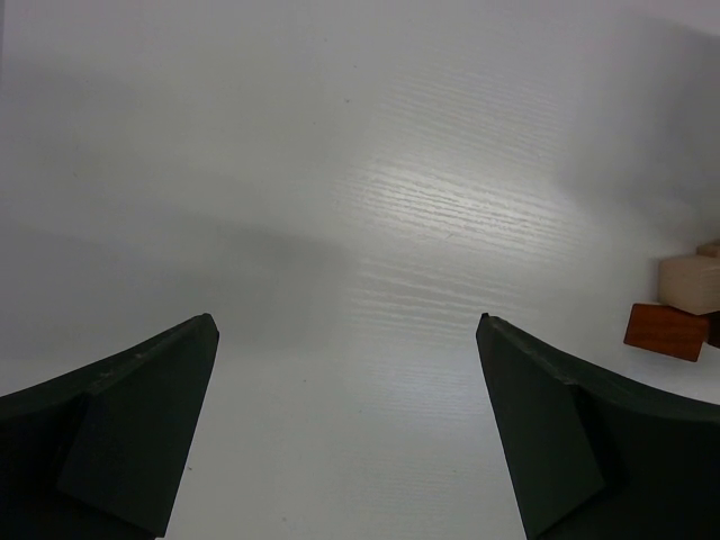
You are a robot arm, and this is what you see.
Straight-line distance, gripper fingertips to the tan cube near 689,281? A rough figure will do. 25 cm
